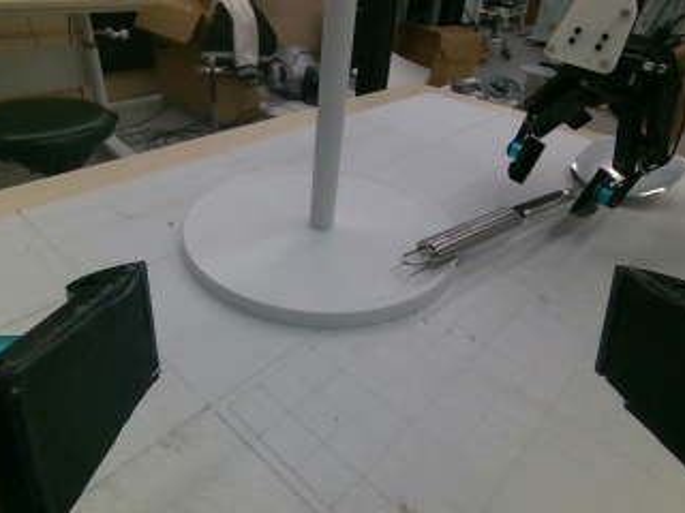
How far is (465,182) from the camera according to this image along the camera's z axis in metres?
0.474

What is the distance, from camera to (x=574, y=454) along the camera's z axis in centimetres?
22.5

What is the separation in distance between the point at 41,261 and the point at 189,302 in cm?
11.5

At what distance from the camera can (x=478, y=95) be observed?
2321 mm

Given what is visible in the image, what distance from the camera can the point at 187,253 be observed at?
31.5cm

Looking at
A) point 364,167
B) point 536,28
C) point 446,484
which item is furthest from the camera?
point 536,28

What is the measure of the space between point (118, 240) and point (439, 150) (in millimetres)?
362

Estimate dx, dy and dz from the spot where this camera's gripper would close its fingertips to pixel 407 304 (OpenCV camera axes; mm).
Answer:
(35, 23, 182)

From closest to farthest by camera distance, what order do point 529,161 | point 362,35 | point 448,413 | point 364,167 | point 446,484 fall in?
point 446,484, point 448,413, point 529,161, point 364,167, point 362,35

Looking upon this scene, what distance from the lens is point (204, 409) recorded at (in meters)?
0.227

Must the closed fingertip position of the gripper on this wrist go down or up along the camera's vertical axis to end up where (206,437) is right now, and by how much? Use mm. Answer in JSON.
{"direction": "down", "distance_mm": 77}

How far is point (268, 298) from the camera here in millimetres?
284

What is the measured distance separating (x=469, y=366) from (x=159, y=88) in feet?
8.888

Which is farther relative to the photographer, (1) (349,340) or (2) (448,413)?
(1) (349,340)

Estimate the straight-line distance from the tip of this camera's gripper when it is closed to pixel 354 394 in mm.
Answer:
145

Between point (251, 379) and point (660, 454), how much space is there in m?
0.207

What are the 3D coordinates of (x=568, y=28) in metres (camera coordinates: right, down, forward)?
(0.158, -0.159, 0.327)

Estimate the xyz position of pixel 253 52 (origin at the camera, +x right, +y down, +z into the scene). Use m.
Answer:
(-0.404, -0.927, 2.091)

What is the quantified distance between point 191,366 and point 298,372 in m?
0.058

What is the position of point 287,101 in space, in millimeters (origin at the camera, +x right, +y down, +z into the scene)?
(-304, -861, 2571)

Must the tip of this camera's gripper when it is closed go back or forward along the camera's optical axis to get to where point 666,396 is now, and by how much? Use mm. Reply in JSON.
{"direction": "back", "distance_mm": 36}

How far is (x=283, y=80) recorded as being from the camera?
2.536 m

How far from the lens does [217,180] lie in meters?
0.434

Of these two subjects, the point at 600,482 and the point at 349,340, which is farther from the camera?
the point at 349,340

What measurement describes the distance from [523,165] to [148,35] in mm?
2519

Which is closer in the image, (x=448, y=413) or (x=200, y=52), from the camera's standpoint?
(x=448, y=413)

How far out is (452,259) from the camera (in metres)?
0.338
